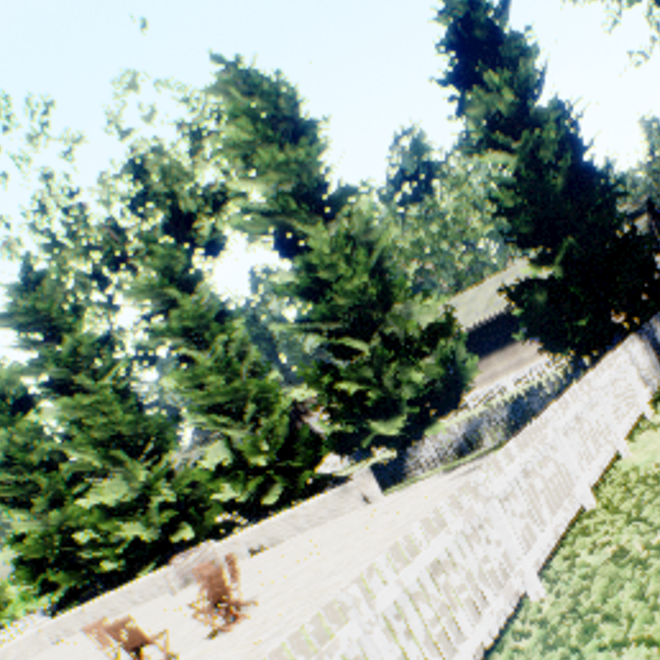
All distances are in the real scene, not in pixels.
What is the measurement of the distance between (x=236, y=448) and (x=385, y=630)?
77.2 feet

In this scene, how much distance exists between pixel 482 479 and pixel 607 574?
1.50 metres

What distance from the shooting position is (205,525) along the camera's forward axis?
30.7 metres

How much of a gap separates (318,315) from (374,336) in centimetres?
181

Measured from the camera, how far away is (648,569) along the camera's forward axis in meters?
6.57

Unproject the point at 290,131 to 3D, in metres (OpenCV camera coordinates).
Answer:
(-0.91, -5.80, 27.67)

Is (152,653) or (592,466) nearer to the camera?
(592,466)

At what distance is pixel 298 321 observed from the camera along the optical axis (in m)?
28.3

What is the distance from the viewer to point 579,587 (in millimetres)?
7238

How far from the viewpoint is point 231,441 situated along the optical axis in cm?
2885

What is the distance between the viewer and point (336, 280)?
2680cm

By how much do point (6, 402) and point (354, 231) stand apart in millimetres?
16121

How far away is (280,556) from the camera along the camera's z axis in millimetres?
22431

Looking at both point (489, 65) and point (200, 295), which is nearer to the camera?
point (489, 65)

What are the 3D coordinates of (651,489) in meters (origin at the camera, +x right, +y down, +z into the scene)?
(3.81, 1.87, 9.14)

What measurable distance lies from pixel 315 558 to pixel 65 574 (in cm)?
1743

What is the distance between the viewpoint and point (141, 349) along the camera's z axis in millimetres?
44063

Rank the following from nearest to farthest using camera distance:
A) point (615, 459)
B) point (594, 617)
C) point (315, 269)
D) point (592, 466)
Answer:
point (594, 617), point (592, 466), point (615, 459), point (315, 269)

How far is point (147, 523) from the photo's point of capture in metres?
29.6

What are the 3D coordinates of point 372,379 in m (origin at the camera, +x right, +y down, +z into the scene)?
(1.36, 1.61, 25.69)

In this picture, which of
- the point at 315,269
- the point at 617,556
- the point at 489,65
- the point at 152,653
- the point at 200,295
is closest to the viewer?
the point at 617,556

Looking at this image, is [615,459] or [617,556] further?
[615,459]

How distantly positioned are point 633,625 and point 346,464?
168 feet
